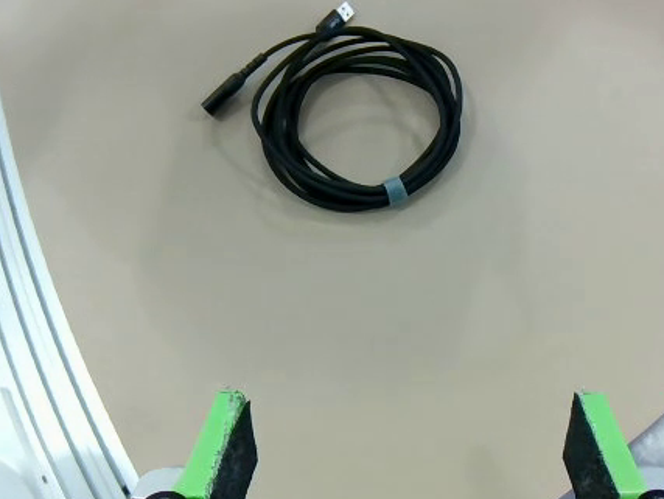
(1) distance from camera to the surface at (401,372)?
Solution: 32.6cm
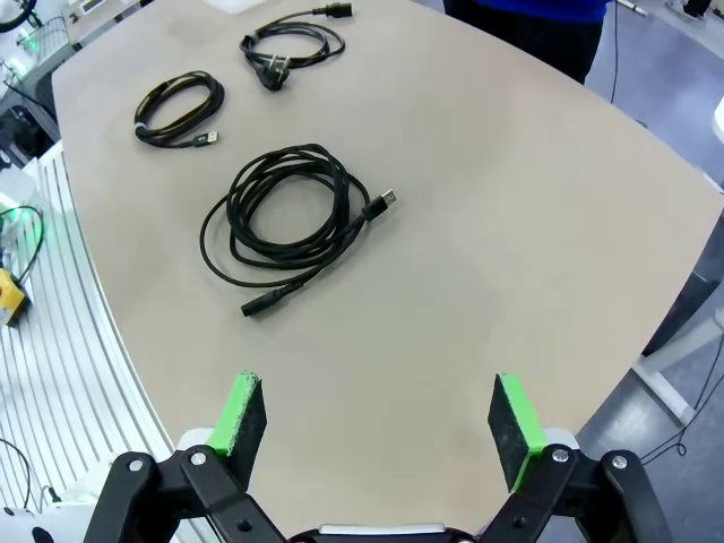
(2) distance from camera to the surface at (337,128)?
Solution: 43.7cm
